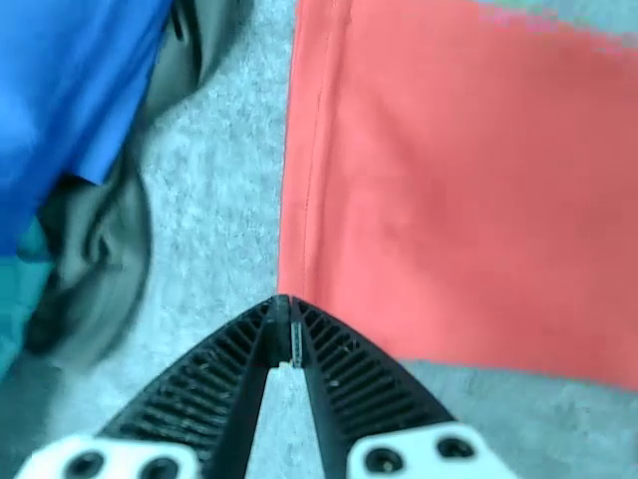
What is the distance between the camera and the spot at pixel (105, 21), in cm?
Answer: Approx. 15.5 centimetres
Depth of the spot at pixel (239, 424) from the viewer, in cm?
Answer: Approx. 9.3 centimetres
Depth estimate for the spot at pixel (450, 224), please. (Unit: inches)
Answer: Approx. 7.4 inches
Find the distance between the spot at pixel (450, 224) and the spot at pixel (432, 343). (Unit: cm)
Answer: Approx. 5.0 centimetres
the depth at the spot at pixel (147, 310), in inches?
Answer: Approx. 7.9 inches
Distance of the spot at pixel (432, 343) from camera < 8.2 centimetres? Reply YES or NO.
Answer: NO
